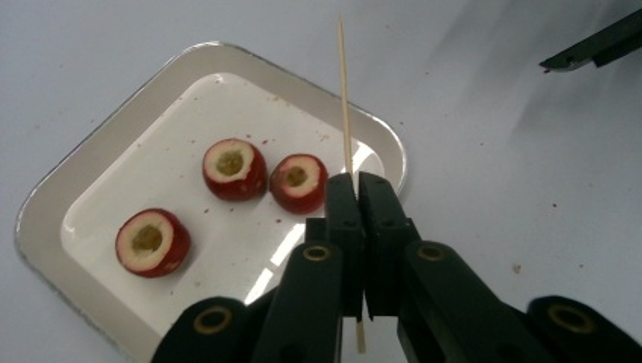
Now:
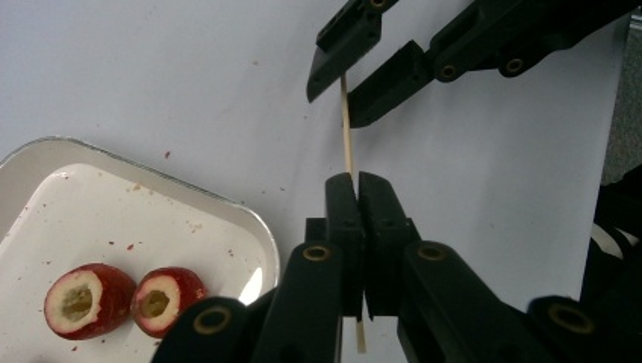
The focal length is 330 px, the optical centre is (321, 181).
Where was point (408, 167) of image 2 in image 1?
[515, 124]
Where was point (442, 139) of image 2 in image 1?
[548, 109]
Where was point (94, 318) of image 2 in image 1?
[244, 176]
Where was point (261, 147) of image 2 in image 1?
[385, 88]
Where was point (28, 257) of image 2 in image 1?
[176, 135]
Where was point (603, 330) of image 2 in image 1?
on the gripper
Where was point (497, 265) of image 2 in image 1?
[593, 216]
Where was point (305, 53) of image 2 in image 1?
[430, 25]
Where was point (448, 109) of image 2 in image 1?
[555, 87]
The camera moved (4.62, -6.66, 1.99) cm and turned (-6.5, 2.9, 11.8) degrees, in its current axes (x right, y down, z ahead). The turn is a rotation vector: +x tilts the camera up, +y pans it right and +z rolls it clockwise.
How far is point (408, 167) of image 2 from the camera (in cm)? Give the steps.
Match in image 1: (515, 124)
Lens distortion: small
With the camera's turn undone = (515, 124) rotated by (6.5, -2.9, -11.8) degrees = (480, 49)
Disparity in y = 49 - 167 = -118 px
Pixels from centre = 49 - 181 = -132 px
Depth = (focal length · move down - pixels from centre · move ahead) / disparity = (330 · (-6.66) - (-132) · 1.99) / (-118) = (-2197.8 - (-262.68)) / (-118) = -1935.12 / (-118) = 16.4 cm
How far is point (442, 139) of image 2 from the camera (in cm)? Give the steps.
Match in image 1: (548, 109)
Lens distortion: small
With the camera's turn undone = (548, 109) rotated by (6.5, -2.9, -11.8) degrees = (509, 28)
Disparity in y = 28 - 139 = -111 px
Pixels from centre = 28 - 181 = -153 px
Depth = (focal length · move down - pixels from centre · move ahead) / disparity = (330 · (-6.66) - (-153) · 1.99) / (-111) = (-2197.8 - (-304.47)) / (-111) = -1893.33 / (-111) = 17.1 cm
